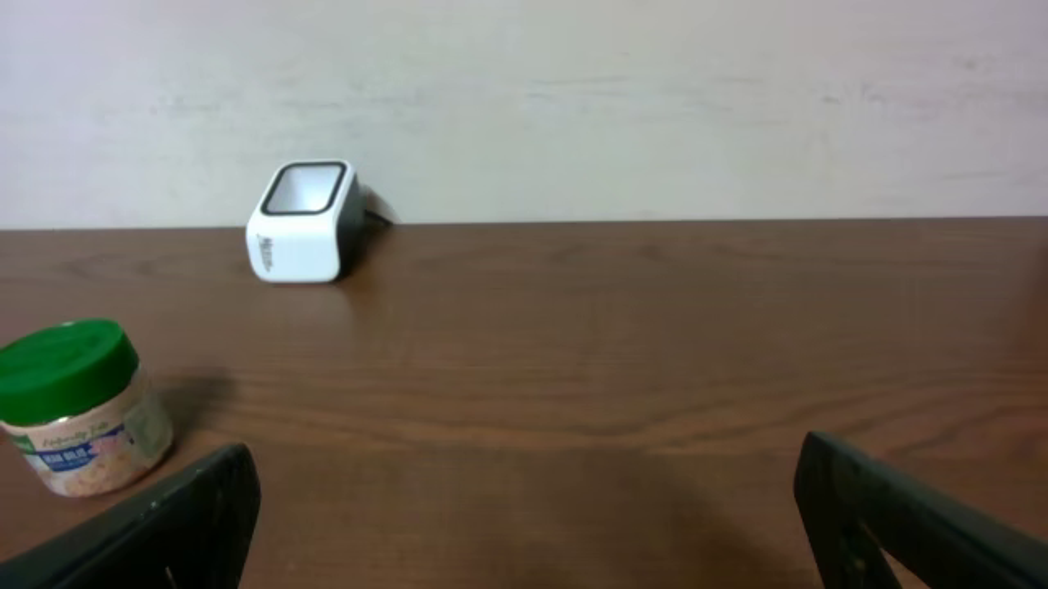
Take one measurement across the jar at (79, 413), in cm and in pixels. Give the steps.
Actual size ≈ 9.9 cm
Edges: (40, 331), (116, 488)
Size in the image = √((116 - 40)² + (488 - 331)²) = 174 px
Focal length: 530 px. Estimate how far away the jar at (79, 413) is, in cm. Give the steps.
Distance = focal length · actual size / size in the image = 530 · 9.9 / 174 = 30.2 cm
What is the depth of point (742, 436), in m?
0.320
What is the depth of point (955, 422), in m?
0.320
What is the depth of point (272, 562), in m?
0.262
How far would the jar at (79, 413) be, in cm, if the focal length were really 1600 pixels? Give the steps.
Distance = focal length · actual size / size in the image = 1600 · 9.9 / 174 = 91.0 cm
